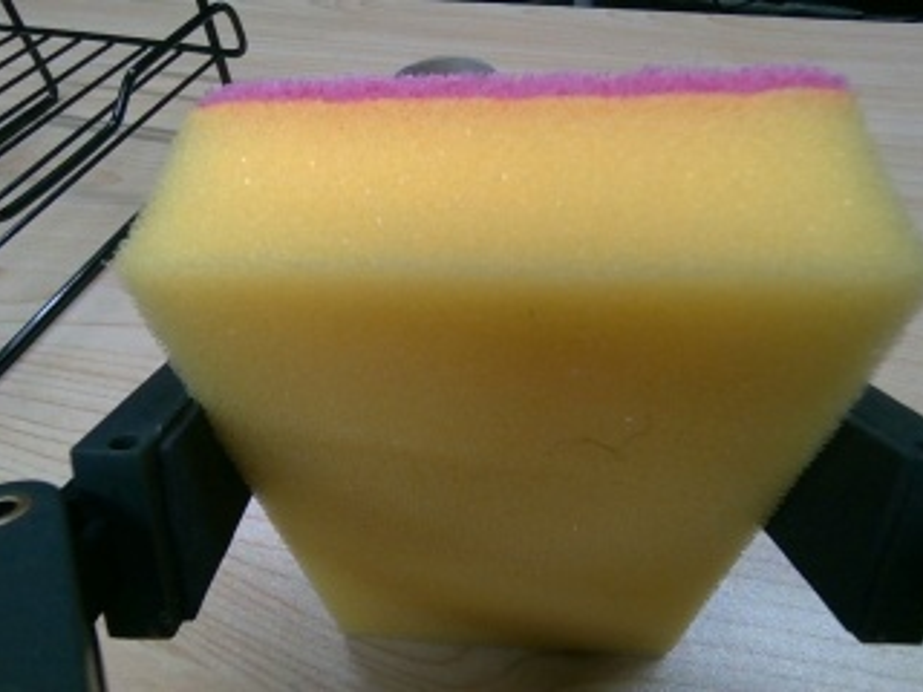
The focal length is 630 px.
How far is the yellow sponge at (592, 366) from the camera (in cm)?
5.2
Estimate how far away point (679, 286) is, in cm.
4.3
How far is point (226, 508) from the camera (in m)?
0.073
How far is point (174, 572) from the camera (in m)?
0.067
